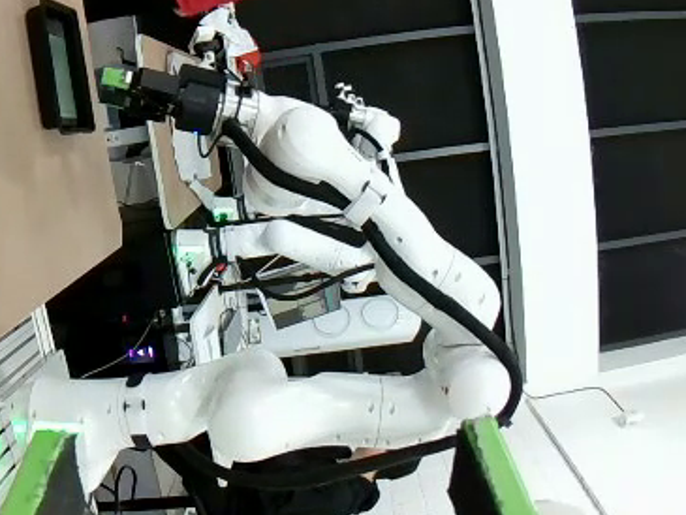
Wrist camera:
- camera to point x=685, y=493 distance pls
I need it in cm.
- Approx. 341 cm.
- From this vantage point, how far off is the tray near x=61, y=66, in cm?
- Approx. 88 cm.
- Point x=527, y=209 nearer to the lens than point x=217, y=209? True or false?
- False.
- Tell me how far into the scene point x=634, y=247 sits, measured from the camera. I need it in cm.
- Approx. 494 cm.
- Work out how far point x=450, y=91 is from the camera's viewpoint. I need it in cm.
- Approx. 473 cm.
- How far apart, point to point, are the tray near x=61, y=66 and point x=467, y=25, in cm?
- Approx. 421 cm.
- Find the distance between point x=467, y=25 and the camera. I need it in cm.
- Approx. 463 cm.
